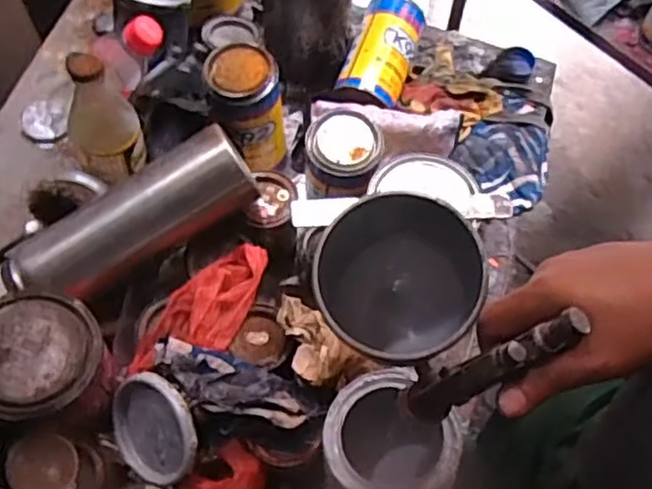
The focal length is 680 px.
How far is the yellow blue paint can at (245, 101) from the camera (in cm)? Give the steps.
Edges: (235, 43), (263, 174)
Real span ≈ 13.8 cm
Span in pixels = √((263 − 235)² + (174 − 43)²) = 134 px
Distance from the camera = focal length × real span / span in pixels = 680 × 13.8 / 134 = 70.0 cm
